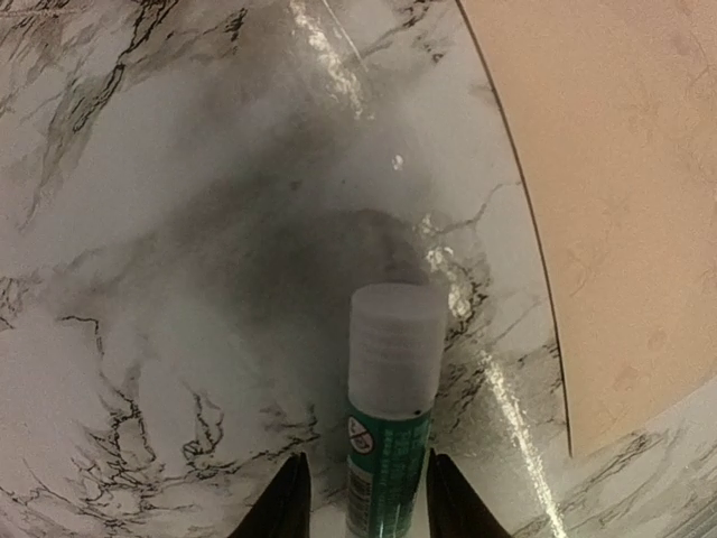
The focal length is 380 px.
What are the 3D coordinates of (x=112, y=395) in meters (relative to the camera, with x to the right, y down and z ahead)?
(-0.076, 0.036, 0.093)

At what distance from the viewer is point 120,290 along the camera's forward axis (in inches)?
3.28

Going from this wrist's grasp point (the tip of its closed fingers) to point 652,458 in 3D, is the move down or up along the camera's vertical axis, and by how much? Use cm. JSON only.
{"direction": "down", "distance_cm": 2.1}

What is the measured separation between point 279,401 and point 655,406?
0.414 feet

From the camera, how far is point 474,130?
7.5 cm

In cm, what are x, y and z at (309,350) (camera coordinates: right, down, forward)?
(-1.3, 1.8, 8.9)

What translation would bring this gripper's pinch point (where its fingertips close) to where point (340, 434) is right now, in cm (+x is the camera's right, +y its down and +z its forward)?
(-0.8, -1.0, 0.5)

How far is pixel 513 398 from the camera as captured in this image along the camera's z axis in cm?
9.6

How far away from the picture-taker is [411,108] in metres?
0.07

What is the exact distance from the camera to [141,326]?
0.09m

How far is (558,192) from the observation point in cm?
7.9

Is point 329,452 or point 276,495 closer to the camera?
point 276,495

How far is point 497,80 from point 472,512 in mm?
91

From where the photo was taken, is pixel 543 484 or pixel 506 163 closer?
pixel 506 163

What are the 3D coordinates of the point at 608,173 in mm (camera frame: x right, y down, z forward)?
(59, -25, 77)

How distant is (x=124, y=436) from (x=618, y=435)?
16.6 centimetres

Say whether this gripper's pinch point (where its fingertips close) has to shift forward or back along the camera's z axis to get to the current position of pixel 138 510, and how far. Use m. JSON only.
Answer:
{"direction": "forward", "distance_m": 0.017}

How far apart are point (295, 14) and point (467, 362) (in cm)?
9.1

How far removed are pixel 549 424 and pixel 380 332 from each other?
65 mm

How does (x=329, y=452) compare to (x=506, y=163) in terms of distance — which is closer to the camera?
(x=506, y=163)

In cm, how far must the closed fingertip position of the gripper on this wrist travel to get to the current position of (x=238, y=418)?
3.9

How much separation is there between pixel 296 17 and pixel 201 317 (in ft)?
0.24

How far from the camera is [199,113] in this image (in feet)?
0.24

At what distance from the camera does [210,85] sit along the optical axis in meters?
0.07

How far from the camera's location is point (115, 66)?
2.63 inches
